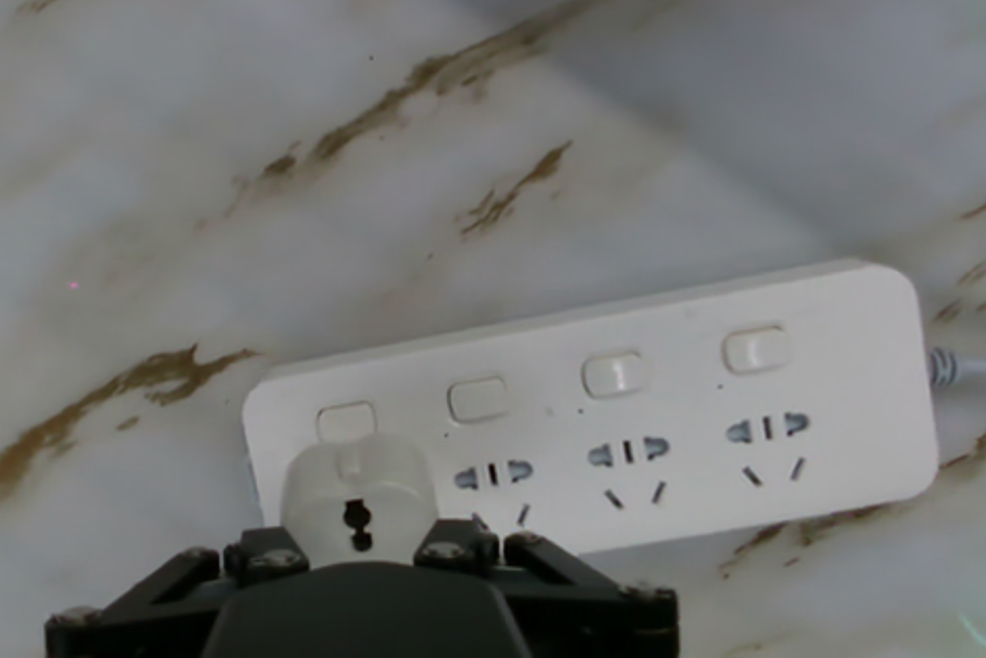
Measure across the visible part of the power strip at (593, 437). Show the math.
Actual size ≈ 7.2 cm
Edge pixels: (571, 313), (614, 547)
Apparent size = √((614 − 571)² + (547 − 313)²) = 238 px
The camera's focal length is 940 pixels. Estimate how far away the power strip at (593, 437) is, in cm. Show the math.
Distance = focal length × actual size ÷ apparent size = 940 × 7.2 ÷ 238 = 28.4 cm
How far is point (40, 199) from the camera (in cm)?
32.5
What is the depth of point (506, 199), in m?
0.315
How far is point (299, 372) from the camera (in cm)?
26.9
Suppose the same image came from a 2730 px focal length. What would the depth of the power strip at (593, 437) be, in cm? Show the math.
Distance = focal length × actual size ÷ apparent size = 2730 × 7.2 ÷ 238 = 82.6 cm
